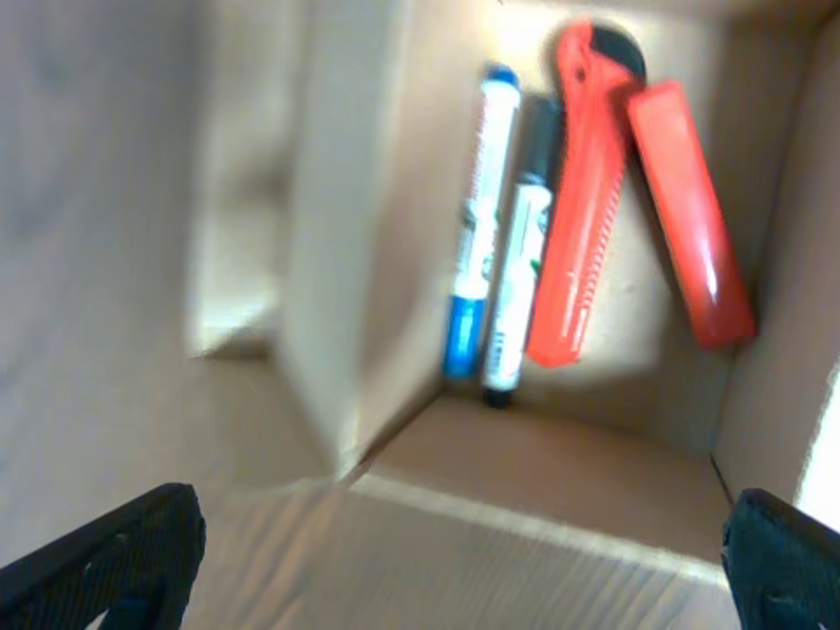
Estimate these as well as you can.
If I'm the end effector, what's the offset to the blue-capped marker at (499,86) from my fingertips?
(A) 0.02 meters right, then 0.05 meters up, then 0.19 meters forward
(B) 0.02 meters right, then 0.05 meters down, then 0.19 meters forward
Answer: (A) 0.02 meters right, then 0.05 meters up, then 0.19 meters forward
